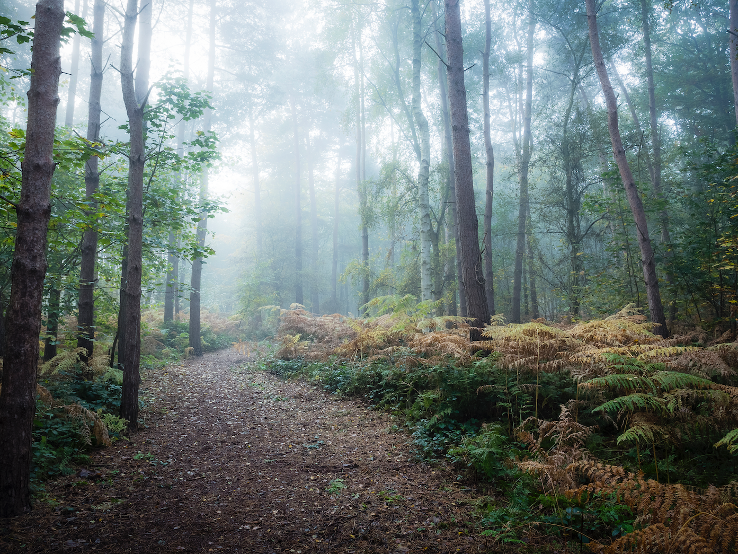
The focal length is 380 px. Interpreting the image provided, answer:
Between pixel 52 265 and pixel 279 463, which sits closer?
pixel 279 463

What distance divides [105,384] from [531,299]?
57.8ft

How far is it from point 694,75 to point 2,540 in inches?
1016

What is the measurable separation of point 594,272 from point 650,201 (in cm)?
494

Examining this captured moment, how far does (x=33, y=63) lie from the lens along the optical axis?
3450 millimetres

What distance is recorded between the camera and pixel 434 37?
50.6 feet

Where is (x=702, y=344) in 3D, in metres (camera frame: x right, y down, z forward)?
(5.84, 1.18, 6.97)

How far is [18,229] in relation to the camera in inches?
123

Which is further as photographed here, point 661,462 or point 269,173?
point 269,173

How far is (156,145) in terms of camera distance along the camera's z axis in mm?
7357

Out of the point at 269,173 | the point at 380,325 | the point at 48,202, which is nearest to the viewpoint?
the point at 48,202

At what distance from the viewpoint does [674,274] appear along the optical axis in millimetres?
9384

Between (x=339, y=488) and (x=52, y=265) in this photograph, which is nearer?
(x=339, y=488)

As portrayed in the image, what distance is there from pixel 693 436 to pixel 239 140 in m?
21.7

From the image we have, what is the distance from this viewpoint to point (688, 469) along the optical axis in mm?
3480

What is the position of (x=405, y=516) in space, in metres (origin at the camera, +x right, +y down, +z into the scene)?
(0.30, 2.09, 3.31)

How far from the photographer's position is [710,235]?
31.0 feet

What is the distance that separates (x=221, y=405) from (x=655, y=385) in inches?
270

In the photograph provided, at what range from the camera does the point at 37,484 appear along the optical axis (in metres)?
3.39

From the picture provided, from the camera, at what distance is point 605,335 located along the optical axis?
526 centimetres

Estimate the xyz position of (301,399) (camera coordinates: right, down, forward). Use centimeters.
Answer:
(-142, 252, 766)

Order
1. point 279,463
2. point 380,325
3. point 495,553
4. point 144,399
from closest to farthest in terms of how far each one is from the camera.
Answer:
point 495,553 < point 279,463 < point 144,399 < point 380,325

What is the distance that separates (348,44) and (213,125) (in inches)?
312
